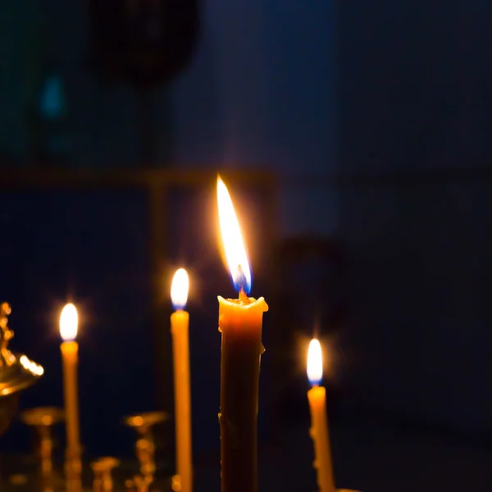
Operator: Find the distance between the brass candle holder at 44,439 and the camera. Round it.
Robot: Around 53 centimetres.
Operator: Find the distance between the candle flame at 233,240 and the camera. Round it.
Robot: Around 38 centimetres.
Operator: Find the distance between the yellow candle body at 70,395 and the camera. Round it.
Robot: Around 49 centimetres.
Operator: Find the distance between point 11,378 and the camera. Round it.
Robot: Around 43 centimetres.
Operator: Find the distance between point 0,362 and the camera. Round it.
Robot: Around 44 centimetres.
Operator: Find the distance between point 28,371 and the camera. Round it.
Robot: Around 44 centimetres.
